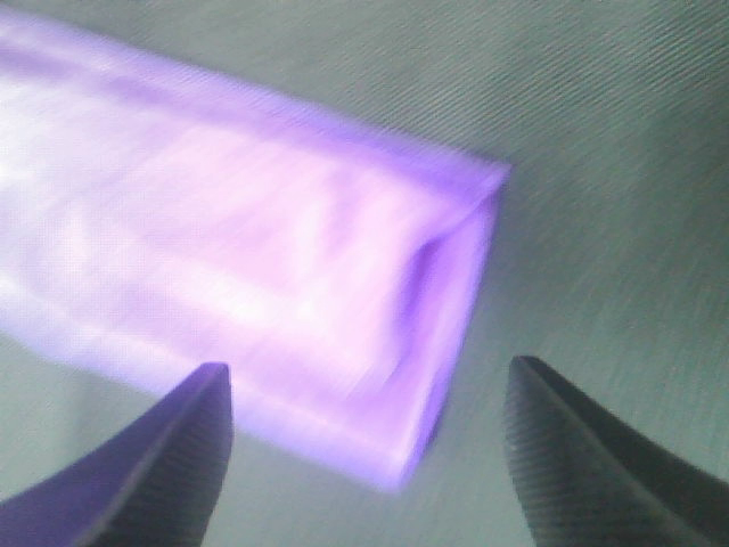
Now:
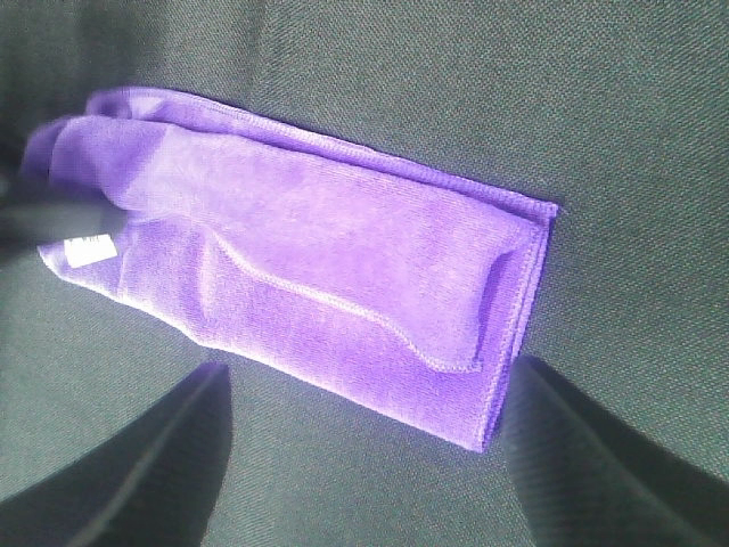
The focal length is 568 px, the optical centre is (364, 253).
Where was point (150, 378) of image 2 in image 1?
[14, 382]
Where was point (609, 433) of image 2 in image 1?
on the gripper
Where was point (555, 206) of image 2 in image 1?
[505, 169]
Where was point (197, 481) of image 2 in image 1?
on the gripper
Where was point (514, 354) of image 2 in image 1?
[453, 355]
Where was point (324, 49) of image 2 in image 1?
out of view
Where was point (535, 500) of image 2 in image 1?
on the gripper
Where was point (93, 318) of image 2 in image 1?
out of view
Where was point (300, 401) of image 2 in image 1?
hidden
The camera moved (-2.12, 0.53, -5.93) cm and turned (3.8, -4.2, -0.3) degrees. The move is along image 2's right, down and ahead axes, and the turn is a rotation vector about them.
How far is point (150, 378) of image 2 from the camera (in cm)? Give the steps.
Same point in image 1: (14, 382)
Lens distortion: small
Without the rotation = (14, 382) rotated by (-3.8, 4.2, 0.3) degrees = (63, 414)
Shift in x = 63 − 150 = -87 px
Pixels from centre = 63 − 364 = -301 px
Depth = (focal length × move right − pixels from centre × move ahead) ÷ shift = (568 × (-2.12) − (-301) × (-5.93)) ÷ (-87) = (-1204.16 − 1784.93) ÷ (-87) = -2989.09 ÷ (-87) = 34.4 cm
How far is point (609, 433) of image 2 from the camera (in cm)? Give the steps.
Same point in image 1: it moves with the camera, so can't triangulate
Depth by eye ≈ 8.7 cm
